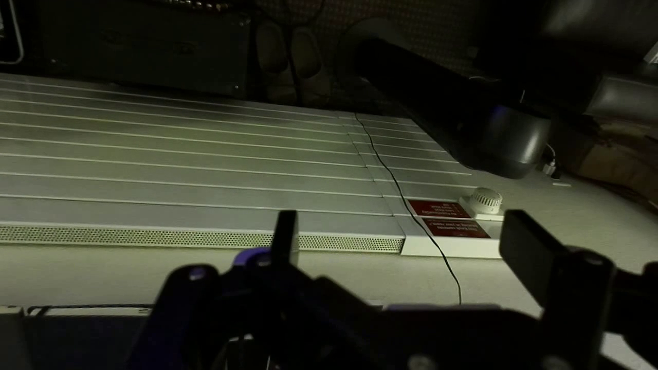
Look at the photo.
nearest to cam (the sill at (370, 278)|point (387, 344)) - Point (387, 344).
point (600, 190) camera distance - 125.0 cm.
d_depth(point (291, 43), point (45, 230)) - 75.8 cm.
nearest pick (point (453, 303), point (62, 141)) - Point (453, 303).
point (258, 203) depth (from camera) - 73.8 cm.
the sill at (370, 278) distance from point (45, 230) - 52.8 cm.
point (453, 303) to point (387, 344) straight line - 63.2 cm.
